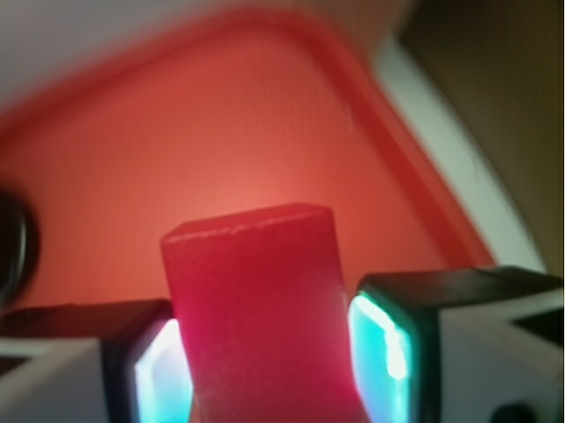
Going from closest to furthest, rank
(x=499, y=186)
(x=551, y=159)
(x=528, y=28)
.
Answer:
(x=528, y=28) → (x=551, y=159) → (x=499, y=186)

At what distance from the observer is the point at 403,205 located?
0.527 feet

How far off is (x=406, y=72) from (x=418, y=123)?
1.42 inches

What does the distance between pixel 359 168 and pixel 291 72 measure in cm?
7.0

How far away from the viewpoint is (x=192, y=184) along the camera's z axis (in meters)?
0.158

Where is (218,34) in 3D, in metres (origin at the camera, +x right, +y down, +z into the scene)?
(-0.030, -0.109, 0.170)

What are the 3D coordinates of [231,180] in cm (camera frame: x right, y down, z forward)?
(-2.0, -1.9, 16.0)

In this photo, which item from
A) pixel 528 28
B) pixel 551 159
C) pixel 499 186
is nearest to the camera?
pixel 528 28

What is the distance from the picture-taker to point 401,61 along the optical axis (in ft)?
0.597

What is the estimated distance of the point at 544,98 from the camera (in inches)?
4.95

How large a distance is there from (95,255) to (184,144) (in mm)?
76

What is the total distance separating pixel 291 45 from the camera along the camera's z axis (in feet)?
0.572

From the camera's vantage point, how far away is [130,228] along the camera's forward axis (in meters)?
0.154

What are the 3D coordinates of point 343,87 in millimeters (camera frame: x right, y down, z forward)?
(43, -74, 165)

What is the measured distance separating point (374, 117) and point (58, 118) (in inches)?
7.14

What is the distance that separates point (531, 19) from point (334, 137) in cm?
10.8

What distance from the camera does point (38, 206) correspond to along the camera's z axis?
15.4cm

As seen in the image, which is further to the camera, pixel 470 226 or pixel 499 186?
pixel 499 186

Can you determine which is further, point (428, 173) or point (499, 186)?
point (499, 186)

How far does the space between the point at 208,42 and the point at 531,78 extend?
17.5cm

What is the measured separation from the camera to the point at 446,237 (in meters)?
0.151

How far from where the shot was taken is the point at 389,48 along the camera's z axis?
0.183 m
